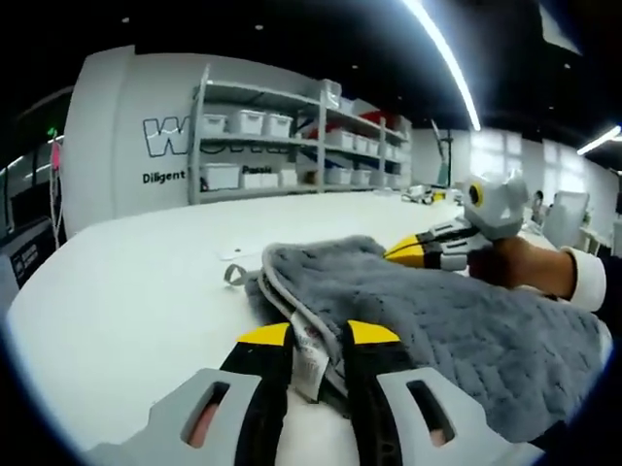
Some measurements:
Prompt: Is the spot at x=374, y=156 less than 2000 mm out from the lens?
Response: no

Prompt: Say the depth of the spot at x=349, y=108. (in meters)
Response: 2.723 m

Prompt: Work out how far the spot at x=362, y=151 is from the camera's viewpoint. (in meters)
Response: 3.036 m

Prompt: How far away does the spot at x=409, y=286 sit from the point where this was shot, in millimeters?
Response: 149 mm

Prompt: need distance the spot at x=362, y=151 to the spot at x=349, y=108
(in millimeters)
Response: 737 mm

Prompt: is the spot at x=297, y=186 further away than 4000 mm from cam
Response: no

